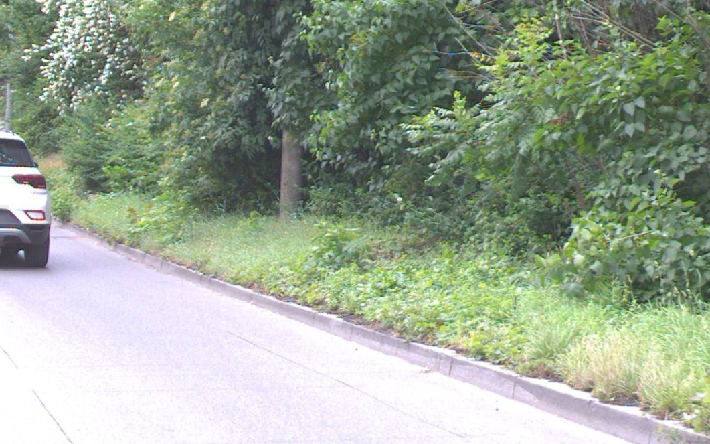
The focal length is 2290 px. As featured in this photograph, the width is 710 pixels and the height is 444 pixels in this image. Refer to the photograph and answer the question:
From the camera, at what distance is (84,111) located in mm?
43774

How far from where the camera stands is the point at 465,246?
20.8 metres

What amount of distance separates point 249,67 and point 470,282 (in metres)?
9.69

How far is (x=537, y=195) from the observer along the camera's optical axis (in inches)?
712

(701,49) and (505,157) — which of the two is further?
(505,157)

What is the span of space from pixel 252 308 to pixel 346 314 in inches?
92.8

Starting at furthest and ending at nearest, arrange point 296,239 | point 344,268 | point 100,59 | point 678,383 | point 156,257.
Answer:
point 100,59, point 156,257, point 296,239, point 344,268, point 678,383

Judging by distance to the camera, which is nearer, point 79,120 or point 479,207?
point 479,207

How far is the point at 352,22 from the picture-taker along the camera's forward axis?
70.7 ft

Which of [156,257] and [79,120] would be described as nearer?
[156,257]

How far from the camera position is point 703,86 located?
1585cm

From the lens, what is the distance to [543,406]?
13.3 meters

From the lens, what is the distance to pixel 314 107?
25.1 metres

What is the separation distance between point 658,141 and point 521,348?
2.21 metres

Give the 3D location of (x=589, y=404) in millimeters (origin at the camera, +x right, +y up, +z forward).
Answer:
(1287, -997, 12596)

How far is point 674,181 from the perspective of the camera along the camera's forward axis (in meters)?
15.8

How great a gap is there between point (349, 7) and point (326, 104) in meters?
3.63

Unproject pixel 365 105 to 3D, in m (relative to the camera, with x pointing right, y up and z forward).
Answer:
(0.10, 1.08, 21.44)

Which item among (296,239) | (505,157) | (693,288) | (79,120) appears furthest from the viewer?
(79,120)

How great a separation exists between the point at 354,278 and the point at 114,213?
50.4ft

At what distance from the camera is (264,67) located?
26934 millimetres

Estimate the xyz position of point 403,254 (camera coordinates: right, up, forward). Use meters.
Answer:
(0.47, -0.32, 22.17)

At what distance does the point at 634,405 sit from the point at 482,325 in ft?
12.6
